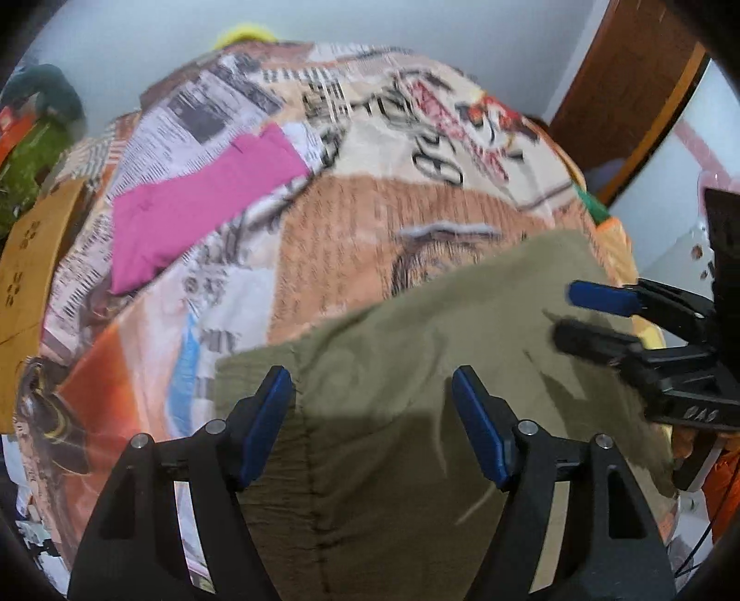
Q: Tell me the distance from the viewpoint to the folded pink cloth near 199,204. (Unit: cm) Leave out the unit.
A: 25.8
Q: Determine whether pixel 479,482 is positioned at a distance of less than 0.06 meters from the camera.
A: no
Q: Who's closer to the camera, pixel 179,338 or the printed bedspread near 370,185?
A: pixel 179,338
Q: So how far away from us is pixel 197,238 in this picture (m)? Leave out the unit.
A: 0.223
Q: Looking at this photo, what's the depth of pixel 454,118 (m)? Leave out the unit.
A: 0.377
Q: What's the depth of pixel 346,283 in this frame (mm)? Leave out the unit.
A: 210
